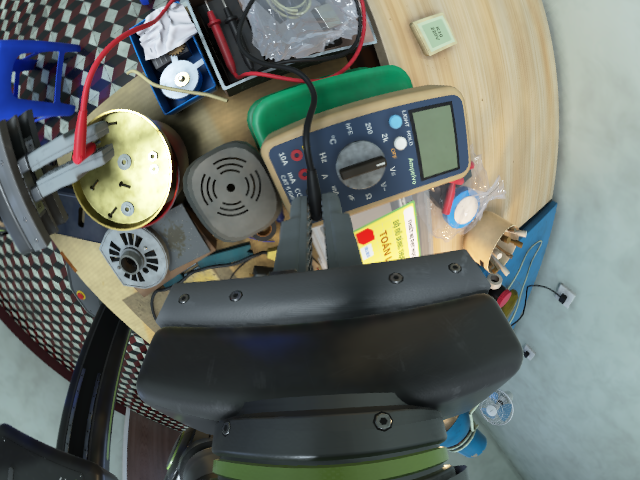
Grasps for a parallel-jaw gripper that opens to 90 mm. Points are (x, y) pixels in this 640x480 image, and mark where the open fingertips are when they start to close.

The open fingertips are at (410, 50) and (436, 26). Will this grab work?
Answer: No

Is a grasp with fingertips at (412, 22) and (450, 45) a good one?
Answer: No

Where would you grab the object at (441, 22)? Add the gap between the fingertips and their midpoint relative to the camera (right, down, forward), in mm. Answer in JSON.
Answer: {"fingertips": [[420, 11], [442, 56]], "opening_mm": 73, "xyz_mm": [153, -281, 223]}

